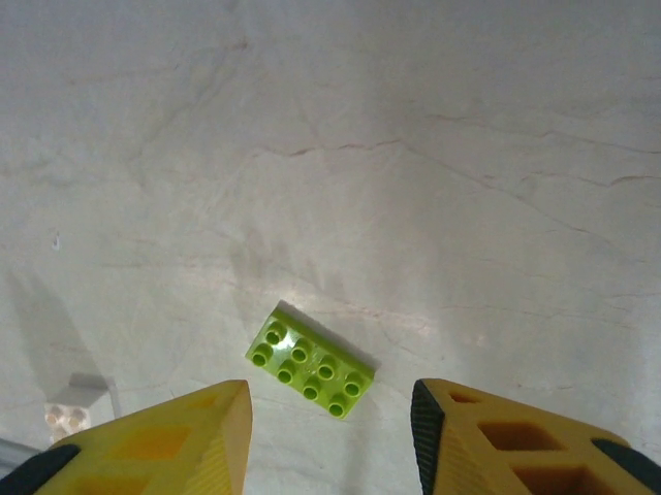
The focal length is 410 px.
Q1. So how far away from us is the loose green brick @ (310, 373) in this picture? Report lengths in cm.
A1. 21.3 centimeters

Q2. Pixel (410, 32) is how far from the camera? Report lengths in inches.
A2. 6.6 inches

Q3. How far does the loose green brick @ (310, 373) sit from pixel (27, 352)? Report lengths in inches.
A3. 7.8 inches

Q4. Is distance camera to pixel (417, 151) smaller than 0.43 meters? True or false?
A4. True

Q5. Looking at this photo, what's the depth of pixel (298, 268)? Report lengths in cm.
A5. 20.9 centimeters

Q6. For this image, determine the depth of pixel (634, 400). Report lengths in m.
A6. 0.191 meters

